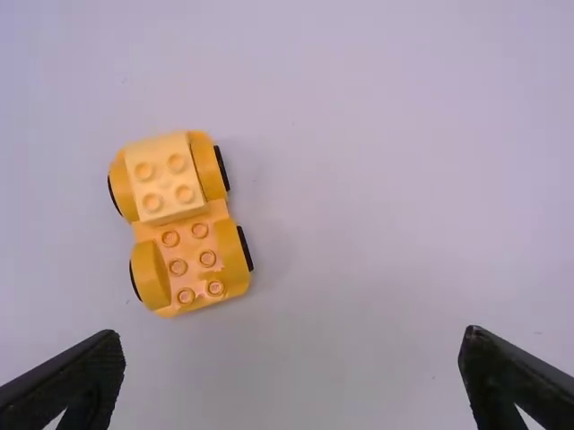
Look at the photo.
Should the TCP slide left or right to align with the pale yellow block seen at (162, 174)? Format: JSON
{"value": "left"}

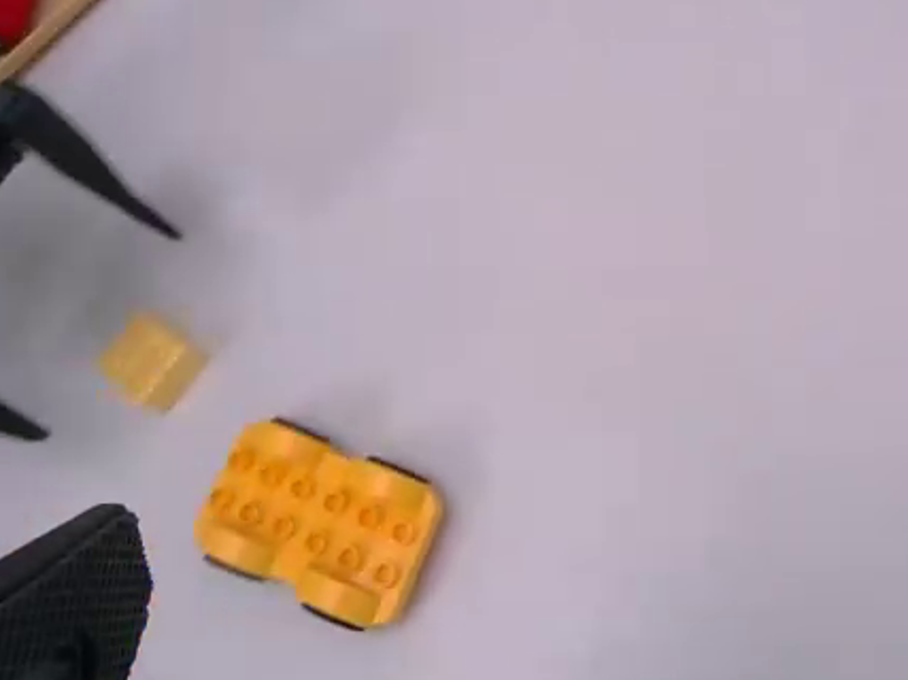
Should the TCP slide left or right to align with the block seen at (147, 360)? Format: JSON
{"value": "left"}

